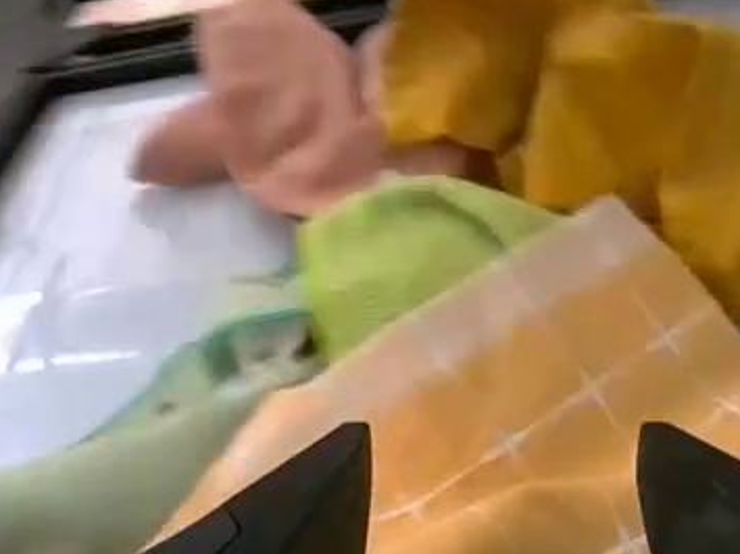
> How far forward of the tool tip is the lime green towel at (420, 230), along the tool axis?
roughly 0.165 m
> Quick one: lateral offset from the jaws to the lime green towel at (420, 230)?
left 0.023 m
